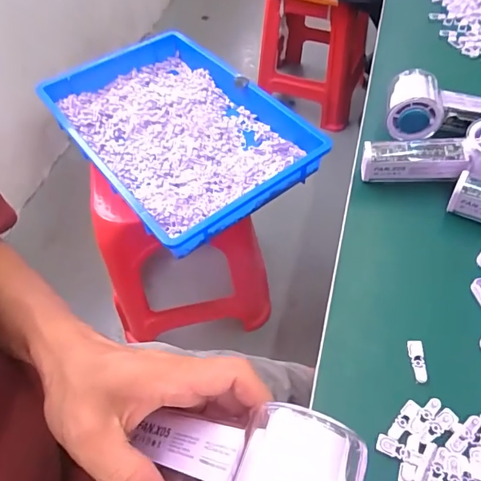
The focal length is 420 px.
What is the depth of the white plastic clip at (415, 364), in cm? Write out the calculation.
Edge pixels: (414, 340), (420, 383)
Actual size ≈ 3.6 cm
Size in the image = √((420 - 414)² + (383 - 340)²) = 43 px
Distance from the camera = focal length · actual size / size in the image = 420 · 3.6 / 43 = 35.2 cm
